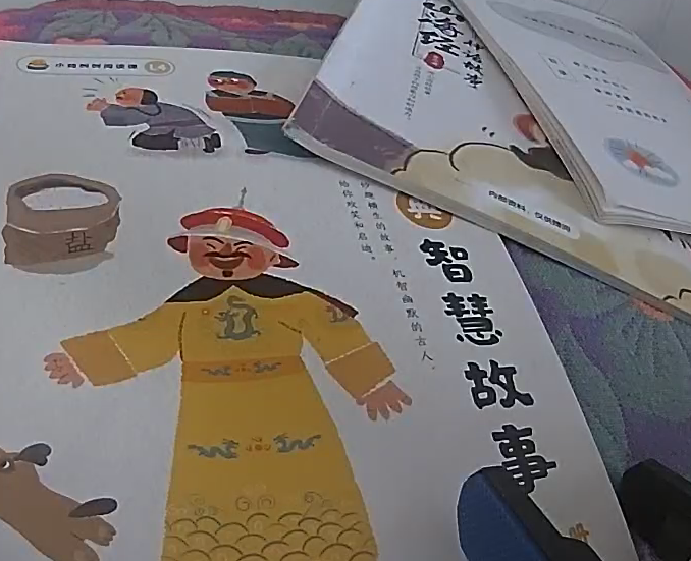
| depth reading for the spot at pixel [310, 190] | 186 millimetres |
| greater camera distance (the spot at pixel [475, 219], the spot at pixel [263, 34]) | the spot at pixel [263, 34] |
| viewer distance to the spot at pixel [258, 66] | 229 millimetres |
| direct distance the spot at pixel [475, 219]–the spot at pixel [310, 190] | 53 millimetres |
